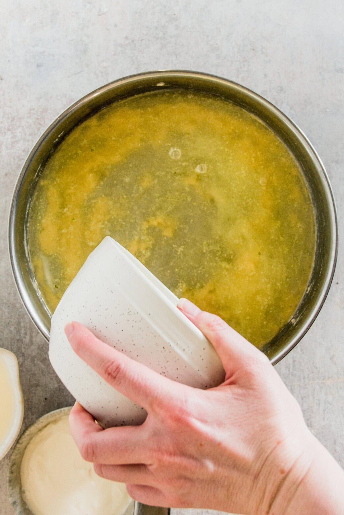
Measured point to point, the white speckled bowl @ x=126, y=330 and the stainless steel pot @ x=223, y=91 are 0.224 m apart.
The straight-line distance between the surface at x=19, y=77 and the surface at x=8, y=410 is 0.305 m.
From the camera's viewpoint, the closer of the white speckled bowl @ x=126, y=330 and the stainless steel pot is the white speckled bowl.
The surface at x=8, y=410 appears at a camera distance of 0.456 m.
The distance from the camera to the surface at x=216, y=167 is 0.430 m.
